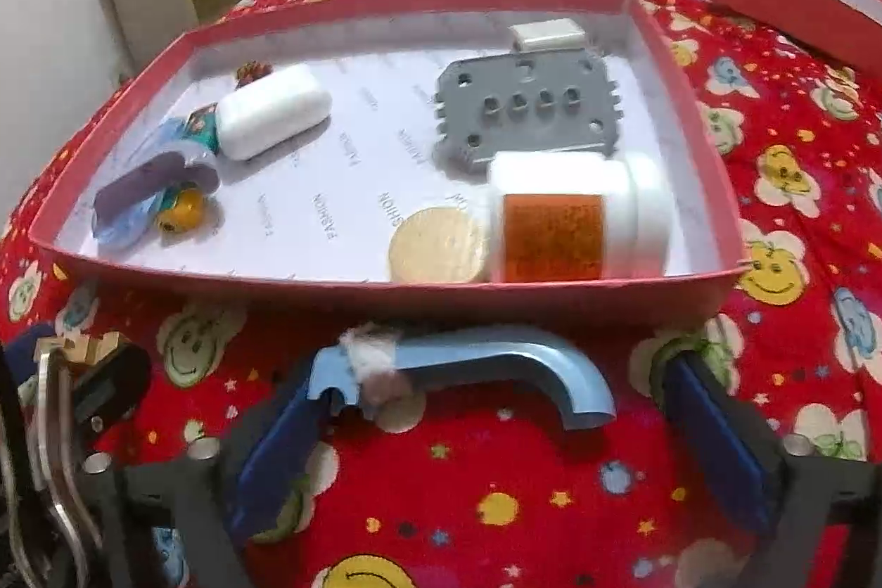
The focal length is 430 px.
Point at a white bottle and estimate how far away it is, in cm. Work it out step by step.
Position in the image: (570, 216)
Edge pixels: (491, 216), (672, 216)
Size in the image = 672 − 491 = 181 px
Real size ≈ 4.3 cm
Distance from the camera = focal length × real size ÷ size in the image = 430 × 4.3 ÷ 181 = 10.2 cm
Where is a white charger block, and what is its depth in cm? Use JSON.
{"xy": [288, 101], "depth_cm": 16.2}
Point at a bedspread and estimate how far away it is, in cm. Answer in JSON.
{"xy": [456, 533], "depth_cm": 8.6}
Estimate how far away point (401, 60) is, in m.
0.212
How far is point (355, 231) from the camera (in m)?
0.141
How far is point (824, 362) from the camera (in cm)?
10.4
